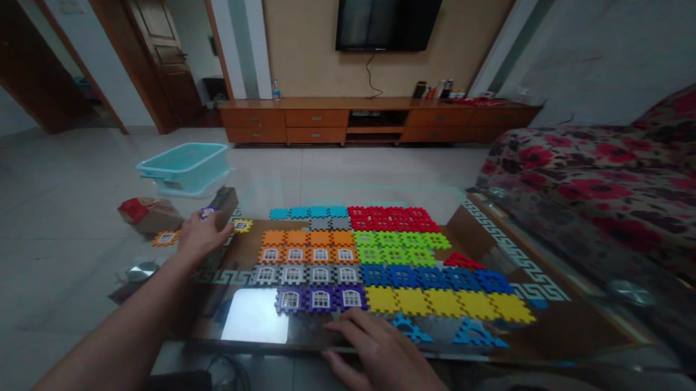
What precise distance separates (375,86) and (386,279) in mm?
2095

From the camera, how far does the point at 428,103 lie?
224.3 cm

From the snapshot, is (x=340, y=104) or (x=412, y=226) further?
(x=340, y=104)

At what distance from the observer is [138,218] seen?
0.84 metres

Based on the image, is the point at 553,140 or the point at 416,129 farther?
the point at 416,129

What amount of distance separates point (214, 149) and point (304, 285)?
1.947 feet

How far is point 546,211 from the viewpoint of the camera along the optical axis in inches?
41.64

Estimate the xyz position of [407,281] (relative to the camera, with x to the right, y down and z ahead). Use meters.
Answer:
(0.106, 0.214, 0.466)

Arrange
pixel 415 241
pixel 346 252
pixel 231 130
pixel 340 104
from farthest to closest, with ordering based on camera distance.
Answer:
pixel 340 104 → pixel 231 130 → pixel 415 241 → pixel 346 252

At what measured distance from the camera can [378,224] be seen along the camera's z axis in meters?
0.60

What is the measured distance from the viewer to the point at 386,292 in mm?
439

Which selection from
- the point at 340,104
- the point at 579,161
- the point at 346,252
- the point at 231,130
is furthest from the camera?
the point at 340,104

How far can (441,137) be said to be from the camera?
1881mm

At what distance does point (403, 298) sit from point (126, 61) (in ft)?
9.08

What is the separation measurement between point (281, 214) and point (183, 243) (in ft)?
0.81

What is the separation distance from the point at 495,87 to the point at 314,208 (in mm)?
2320

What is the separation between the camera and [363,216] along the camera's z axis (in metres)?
0.61

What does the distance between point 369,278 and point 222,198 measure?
61.8 cm

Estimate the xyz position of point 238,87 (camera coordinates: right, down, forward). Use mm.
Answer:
(-936, -1238, 1630)

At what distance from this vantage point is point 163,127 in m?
2.17

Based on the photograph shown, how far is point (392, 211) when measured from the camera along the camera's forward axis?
0.65 m

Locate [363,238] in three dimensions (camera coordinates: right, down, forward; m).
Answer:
(0.032, 0.132, 0.543)

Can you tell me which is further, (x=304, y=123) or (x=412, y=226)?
(x=304, y=123)
